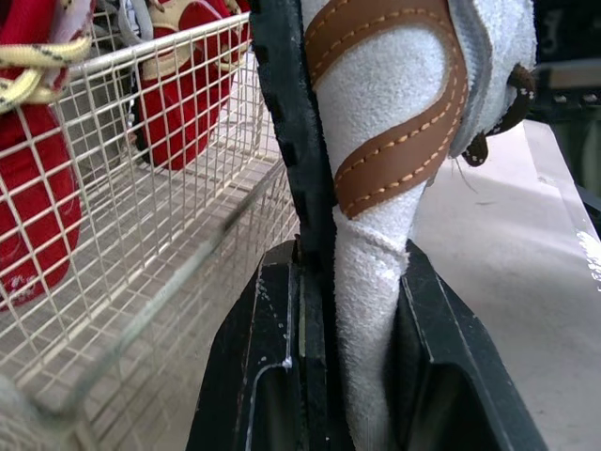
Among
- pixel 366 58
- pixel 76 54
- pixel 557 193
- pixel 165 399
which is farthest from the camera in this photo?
pixel 557 193

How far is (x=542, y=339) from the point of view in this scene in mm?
237

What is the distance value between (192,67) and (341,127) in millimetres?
179

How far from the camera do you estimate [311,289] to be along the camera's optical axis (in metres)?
0.070

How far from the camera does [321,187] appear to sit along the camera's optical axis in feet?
0.232

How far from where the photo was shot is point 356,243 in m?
0.061

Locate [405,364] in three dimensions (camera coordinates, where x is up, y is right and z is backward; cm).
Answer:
(-2.3, 1.7, -6.0)

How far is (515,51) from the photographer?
0.074 metres

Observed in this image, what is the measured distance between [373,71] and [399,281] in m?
0.036

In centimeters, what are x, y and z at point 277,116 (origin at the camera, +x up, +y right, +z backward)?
(2.0, -0.5, -7.1)

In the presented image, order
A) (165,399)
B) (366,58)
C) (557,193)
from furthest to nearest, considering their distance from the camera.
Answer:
(557,193) → (165,399) → (366,58)

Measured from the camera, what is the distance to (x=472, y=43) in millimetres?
64

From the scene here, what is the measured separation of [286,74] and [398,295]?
0.147 ft

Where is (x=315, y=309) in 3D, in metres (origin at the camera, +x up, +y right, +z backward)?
(-0.016, 0.002, -0.065)

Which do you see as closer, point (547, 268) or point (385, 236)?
point (385, 236)

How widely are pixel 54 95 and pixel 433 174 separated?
11.3 centimetres

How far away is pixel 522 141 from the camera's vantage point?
0.497 m

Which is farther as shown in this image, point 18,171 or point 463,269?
point 463,269

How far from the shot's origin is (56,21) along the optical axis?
10.2 centimetres

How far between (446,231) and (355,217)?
28.3 cm

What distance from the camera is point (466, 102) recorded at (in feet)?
0.225
